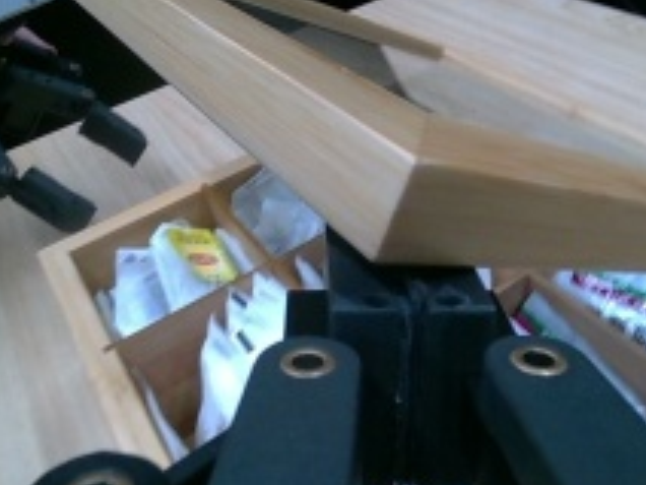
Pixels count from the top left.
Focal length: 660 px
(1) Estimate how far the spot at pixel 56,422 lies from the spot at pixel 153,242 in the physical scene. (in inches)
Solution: 4.1 in
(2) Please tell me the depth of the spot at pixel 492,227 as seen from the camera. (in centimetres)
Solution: 8.4 cm
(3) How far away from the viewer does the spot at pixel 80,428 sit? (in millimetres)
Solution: 311 mm
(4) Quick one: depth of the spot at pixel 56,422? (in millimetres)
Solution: 317 mm
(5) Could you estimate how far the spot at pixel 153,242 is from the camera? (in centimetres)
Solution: 28.8 cm
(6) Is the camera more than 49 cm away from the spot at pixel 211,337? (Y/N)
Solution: N
